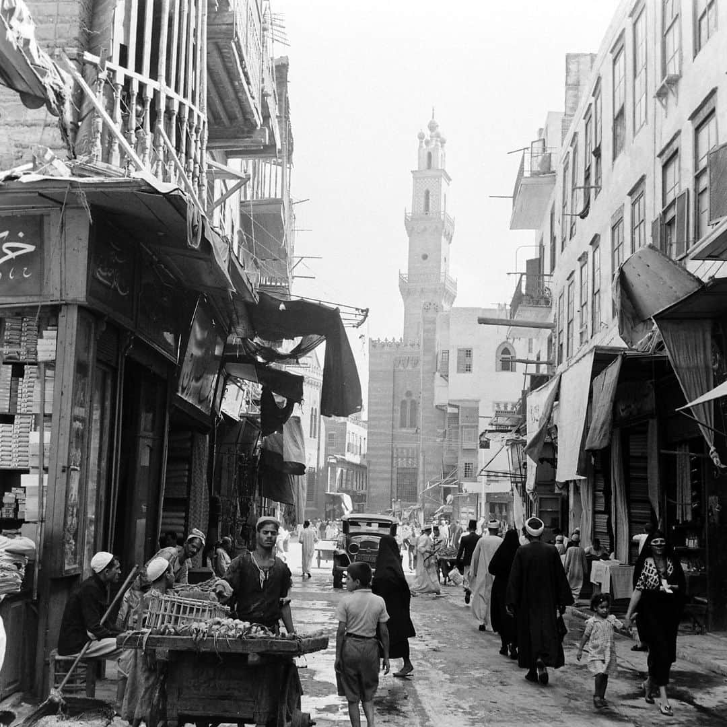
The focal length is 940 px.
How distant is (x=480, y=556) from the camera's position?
553 inches

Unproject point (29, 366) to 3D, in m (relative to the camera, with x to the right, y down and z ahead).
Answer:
(-2.85, 0.03, 7.99)

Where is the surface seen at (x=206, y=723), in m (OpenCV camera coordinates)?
(-1.00, 2.29, 5.95)

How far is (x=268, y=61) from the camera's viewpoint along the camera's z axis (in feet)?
66.6

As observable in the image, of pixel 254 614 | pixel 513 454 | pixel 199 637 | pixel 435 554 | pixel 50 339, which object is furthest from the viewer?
pixel 513 454

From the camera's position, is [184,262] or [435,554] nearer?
[184,262]

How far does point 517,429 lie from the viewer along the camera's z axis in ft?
89.5

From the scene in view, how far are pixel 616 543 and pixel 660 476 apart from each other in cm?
201

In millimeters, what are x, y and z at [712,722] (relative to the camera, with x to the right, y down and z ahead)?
(2848, 2931, 7652)

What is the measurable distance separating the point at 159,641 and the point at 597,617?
15.1ft

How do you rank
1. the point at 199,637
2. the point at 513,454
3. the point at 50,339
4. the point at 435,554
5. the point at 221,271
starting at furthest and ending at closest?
the point at 513,454, the point at 435,554, the point at 221,271, the point at 50,339, the point at 199,637

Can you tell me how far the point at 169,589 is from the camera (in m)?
6.84

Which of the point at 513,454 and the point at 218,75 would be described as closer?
the point at 218,75

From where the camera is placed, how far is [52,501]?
7.64 m

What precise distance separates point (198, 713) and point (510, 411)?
2938cm

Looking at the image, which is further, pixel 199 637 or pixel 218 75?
pixel 218 75

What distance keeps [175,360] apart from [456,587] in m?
15.6

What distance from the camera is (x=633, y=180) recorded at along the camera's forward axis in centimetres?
1722

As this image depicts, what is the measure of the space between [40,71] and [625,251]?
43.9 ft

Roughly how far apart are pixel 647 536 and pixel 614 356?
3.20 metres

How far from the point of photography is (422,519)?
257ft

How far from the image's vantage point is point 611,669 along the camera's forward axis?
8.55 meters

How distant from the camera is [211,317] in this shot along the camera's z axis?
1289 cm
